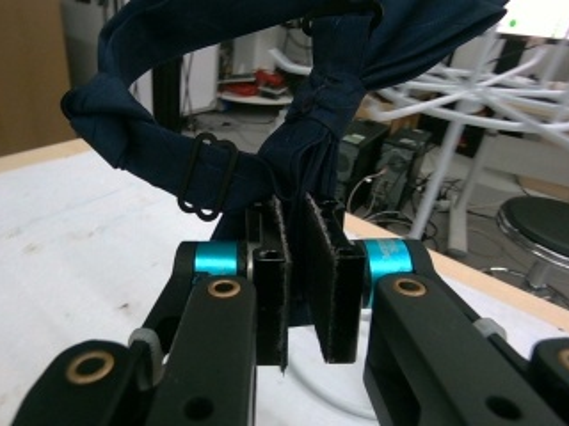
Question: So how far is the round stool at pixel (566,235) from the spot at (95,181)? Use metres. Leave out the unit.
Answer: 1.09

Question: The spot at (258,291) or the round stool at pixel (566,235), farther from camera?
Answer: round stool at pixel (566,235)

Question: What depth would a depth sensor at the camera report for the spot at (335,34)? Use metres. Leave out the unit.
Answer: 0.11

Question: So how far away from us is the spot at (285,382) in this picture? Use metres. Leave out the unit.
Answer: 0.27

